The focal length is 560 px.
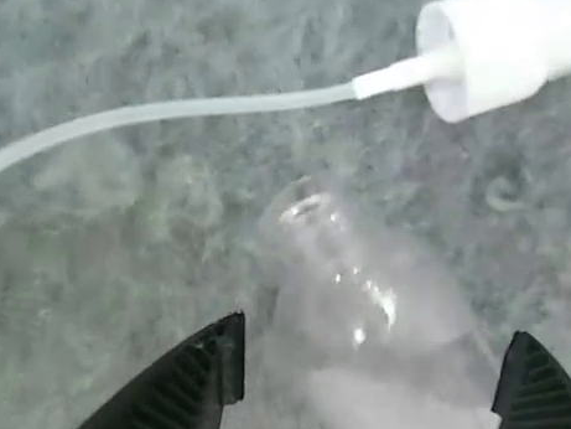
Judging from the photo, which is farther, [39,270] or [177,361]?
[39,270]

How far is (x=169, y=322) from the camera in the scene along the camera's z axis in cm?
14.5

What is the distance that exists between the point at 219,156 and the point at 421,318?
0.228 feet

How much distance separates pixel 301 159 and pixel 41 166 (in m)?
0.058

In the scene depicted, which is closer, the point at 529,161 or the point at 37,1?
the point at 37,1

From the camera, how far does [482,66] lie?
0.374 feet

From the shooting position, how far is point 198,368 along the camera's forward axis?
11.1 cm

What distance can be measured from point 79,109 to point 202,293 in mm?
52

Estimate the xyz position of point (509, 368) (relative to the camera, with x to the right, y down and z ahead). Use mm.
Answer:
(45, 31, 111)

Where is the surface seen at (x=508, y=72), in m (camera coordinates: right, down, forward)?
(0.046, -0.029, 0.116)

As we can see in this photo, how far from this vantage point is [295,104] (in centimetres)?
12.8

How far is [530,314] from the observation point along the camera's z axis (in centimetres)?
15.7

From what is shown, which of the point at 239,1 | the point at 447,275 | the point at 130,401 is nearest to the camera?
the point at 130,401

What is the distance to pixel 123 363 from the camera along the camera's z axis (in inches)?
5.84

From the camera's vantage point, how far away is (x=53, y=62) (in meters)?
0.120

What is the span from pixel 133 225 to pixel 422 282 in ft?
0.249

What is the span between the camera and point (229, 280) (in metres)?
0.142

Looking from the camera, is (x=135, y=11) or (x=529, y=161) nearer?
(x=135, y=11)

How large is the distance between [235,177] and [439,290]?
2.49 inches

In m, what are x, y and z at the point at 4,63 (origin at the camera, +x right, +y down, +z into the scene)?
(-0.058, -0.031, 0.119)

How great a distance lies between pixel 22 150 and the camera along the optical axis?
0.126 meters

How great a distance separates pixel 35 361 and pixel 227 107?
0.269 ft

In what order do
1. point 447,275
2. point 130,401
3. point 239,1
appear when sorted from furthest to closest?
point 447,275
point 239,1
point 130,401
